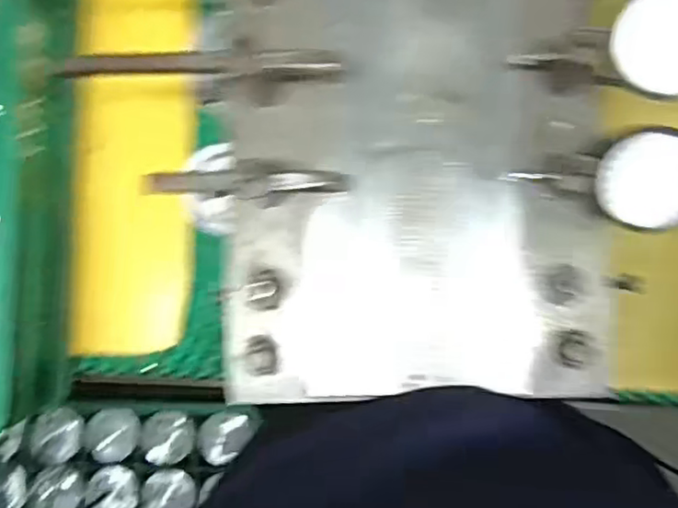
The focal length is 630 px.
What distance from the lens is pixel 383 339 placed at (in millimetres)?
365

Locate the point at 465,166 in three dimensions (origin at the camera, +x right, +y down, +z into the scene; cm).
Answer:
(7.3, -4.9, 35.7)

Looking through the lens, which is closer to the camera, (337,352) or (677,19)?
(677,19)

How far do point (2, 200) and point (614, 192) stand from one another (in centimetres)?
38.6

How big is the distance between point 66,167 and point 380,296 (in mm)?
302

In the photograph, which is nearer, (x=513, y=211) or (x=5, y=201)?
(x=513, y=211)

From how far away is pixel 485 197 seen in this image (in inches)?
13.98

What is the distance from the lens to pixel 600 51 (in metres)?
0.311

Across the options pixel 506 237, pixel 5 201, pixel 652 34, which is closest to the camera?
pixel 652 34

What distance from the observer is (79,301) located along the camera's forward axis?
531mm

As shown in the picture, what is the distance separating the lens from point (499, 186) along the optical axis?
1.159 ft

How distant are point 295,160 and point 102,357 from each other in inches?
10.63

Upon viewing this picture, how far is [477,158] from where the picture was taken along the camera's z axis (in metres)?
0.355

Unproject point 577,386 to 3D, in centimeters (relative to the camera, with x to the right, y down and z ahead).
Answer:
(13.8, 7.7, 35.9)

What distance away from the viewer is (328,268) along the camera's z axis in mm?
370

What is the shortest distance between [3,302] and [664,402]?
0.495m

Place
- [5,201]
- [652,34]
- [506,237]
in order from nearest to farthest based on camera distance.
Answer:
[652,34]
[506,237]
[5,201]

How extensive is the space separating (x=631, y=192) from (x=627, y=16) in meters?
0.087

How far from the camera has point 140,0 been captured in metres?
0.505

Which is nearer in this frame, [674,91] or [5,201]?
[674,91]

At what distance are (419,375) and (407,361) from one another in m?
0.010

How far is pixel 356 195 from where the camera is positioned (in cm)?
36.8

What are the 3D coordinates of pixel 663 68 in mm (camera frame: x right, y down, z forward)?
(162, -92, 312)
